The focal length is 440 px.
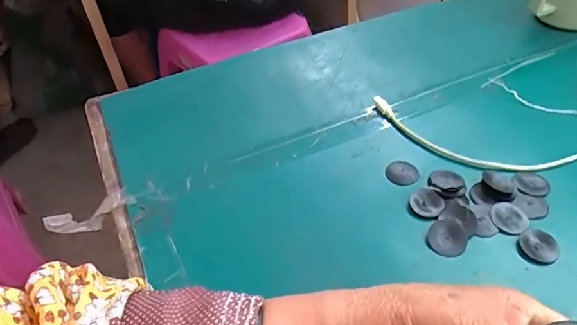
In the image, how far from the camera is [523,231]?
0.336 meters

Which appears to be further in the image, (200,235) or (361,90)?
(361,90)

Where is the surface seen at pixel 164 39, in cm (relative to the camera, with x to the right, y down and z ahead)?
(-26.7, -26.6, 95.2)

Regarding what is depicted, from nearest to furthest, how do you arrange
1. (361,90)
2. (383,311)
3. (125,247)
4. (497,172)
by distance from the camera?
(383,311)
(125,247)
(497,172)
(361,90)

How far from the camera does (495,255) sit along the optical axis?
325mm

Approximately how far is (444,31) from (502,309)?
39.0cm

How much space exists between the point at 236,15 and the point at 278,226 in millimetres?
662

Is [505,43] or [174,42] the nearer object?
[505,43]

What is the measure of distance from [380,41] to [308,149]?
0.202m

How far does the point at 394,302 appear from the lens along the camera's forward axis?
0.742 feet

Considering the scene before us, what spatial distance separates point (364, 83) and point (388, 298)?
291 mm

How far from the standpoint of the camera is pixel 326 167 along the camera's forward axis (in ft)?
1.280

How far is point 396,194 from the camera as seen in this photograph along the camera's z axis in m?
0.367

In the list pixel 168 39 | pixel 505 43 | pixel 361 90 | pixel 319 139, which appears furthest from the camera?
pixel 168 39

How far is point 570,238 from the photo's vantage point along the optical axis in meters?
0.331

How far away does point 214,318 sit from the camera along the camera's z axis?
0.739ft

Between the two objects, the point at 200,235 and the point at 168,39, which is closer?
the point at 200,235

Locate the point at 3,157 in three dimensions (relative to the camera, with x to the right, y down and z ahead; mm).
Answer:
(-858, -16, 1326)

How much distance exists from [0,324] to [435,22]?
1.691ft

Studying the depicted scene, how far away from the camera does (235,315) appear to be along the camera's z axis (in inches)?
9.01

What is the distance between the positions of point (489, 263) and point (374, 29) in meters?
0.324

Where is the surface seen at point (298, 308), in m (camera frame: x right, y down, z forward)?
(0.005, 0.080, 0.241)

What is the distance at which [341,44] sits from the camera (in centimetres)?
53.1
